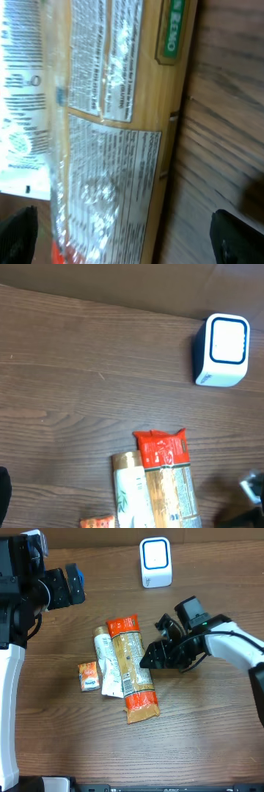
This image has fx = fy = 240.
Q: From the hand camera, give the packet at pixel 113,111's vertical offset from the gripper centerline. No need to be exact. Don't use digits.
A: thirty-eight millimetres up
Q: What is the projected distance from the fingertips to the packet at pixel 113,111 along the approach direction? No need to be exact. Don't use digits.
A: twenty-two millimetres
